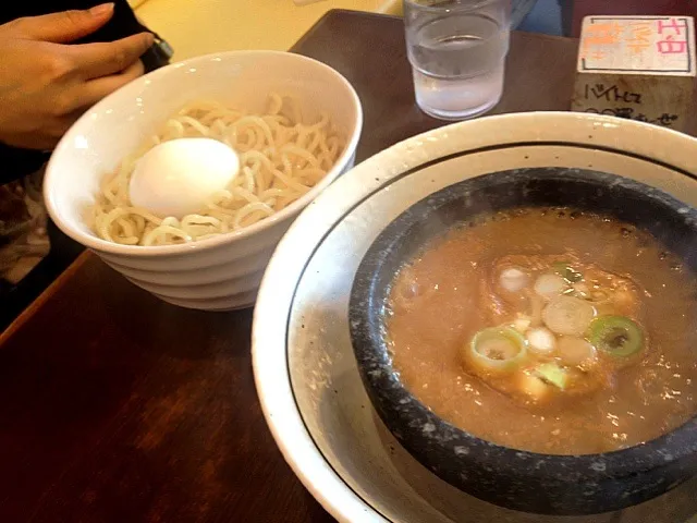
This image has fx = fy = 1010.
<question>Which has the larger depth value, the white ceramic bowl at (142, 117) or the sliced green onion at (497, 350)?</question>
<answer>the white ceramic bowl</answer>
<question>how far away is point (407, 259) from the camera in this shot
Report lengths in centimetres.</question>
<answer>43.5 cm</answer>
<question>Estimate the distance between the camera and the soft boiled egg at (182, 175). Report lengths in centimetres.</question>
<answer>51.4 cm</answer>
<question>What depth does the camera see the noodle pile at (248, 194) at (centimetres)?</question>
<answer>52.5 cm</answer>
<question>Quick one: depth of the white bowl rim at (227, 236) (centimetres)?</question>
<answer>44.9 cm</answer>
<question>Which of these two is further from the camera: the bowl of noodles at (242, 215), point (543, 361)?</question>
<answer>the bowl of noodles at (242, 215)</answer>
